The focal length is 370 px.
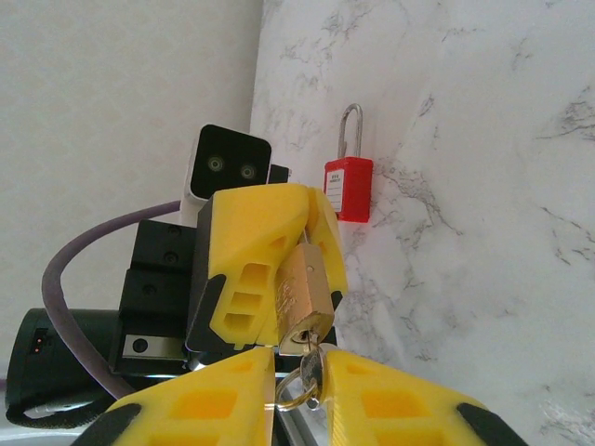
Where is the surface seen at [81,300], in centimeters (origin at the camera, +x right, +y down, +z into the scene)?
(-39.1, 13.5, 65.8)

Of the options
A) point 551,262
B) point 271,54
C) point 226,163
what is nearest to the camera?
point 551,262

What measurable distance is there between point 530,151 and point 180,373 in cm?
17.2

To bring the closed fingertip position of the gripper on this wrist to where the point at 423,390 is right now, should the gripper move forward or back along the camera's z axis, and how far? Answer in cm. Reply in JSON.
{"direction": "back", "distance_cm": 2.5}

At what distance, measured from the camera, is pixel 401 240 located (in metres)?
0.224

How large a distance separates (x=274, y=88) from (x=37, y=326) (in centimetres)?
41.1

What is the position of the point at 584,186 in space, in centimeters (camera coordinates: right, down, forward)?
(10.1, -1.4, 12.8)

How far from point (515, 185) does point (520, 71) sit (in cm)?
4.9

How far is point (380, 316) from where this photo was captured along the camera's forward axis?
238mm

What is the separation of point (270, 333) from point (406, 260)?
0.364ft

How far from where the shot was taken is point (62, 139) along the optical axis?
601mm

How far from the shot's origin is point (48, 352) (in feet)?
0.616

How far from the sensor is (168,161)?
0.665 metres

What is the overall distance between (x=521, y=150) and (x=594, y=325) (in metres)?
0.072

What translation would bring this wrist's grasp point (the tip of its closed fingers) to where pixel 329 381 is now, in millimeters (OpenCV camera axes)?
(6, -3, -15)

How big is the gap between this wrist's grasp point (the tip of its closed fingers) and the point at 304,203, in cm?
4.7

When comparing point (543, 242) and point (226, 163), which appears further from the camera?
point (226, 163)

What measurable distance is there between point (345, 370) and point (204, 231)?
7.8 centimetres

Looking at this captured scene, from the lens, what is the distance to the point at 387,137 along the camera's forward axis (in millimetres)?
243

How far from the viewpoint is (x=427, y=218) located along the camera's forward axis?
0.203 metres

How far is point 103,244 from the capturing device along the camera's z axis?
25.72 inches

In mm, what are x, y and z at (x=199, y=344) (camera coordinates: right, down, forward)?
(-36, 43, 133)

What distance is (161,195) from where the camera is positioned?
0.671 metres

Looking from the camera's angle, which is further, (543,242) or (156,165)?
(156,165)

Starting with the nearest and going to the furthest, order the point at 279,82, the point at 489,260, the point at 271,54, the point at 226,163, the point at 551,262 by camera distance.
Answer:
the point at 551,262 → the point at 489,260 → the point at 226,163 → the point at 279,82 → the point at 271,54

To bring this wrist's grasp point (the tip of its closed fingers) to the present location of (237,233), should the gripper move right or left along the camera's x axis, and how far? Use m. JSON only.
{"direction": "left", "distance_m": 0.020}

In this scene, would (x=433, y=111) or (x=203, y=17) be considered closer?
(x=433, y=111)
